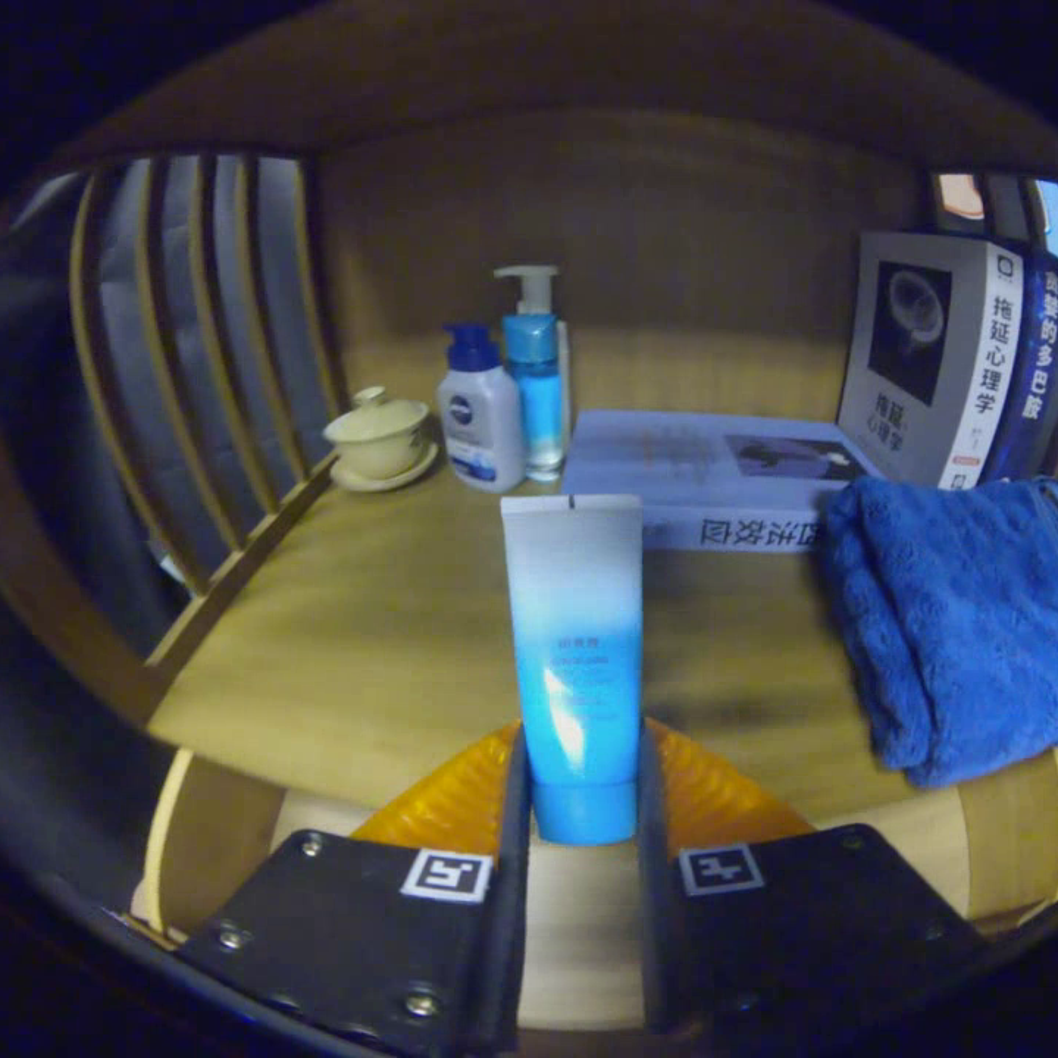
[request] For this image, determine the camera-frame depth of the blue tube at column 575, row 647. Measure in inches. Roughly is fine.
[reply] 5
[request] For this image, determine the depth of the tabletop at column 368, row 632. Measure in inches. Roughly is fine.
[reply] 9
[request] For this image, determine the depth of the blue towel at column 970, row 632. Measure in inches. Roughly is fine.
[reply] 6
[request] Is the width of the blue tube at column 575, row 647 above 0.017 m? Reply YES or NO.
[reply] YES
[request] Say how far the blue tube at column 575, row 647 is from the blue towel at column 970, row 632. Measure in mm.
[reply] 161
